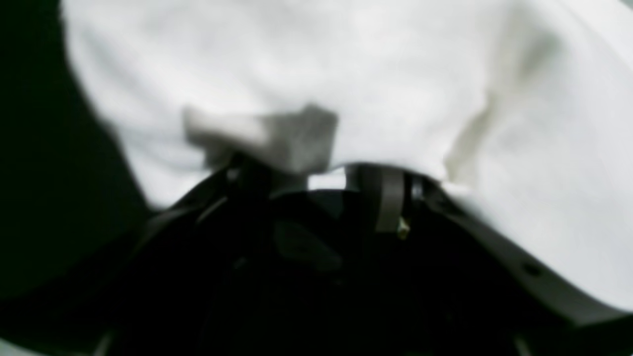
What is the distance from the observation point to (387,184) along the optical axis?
0.270ft

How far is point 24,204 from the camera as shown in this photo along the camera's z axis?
111mm

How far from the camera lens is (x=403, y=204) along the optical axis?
84mm

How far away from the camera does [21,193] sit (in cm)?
11.0

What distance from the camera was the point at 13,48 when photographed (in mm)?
108
